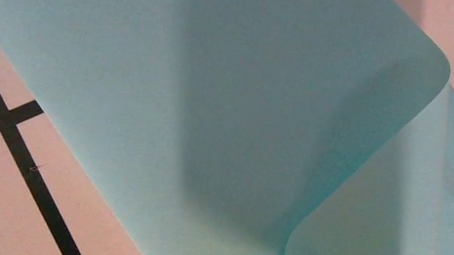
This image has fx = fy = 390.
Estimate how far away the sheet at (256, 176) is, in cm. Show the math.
Actual size: about 10.2 cm
Edge pixels: (145, 254), (440, 49)
Size in the image = sqrt((440 - 145)^2 + (254 - 49)^2) = 359 px
Depth = focal length * actual size / size in the image = 390 * 10.2 / 359 = 11.1 cm
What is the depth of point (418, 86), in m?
0.11
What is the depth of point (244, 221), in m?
0.10
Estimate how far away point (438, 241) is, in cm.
11.0
